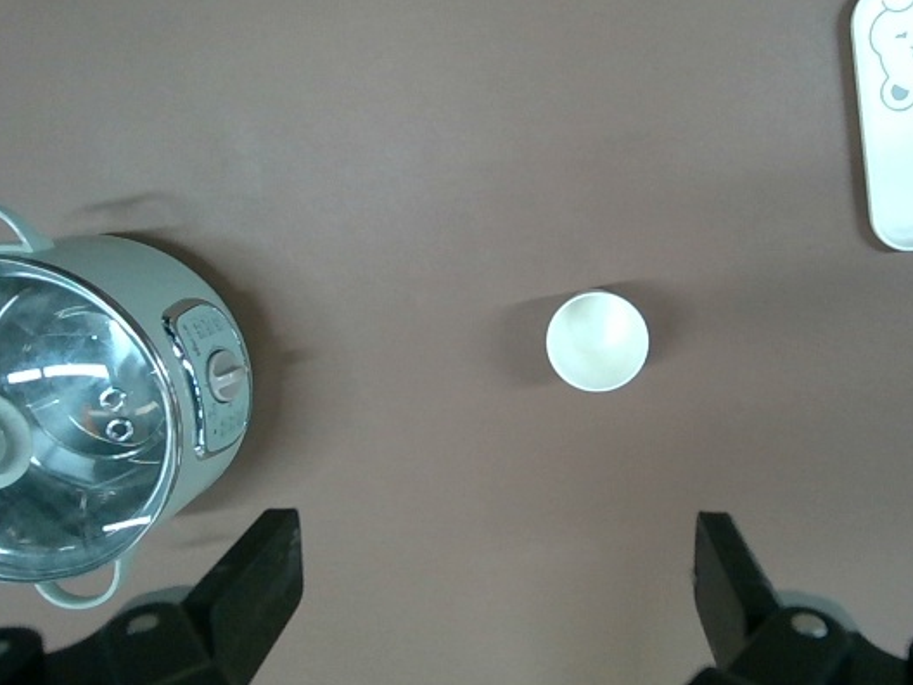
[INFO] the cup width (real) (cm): 7.8
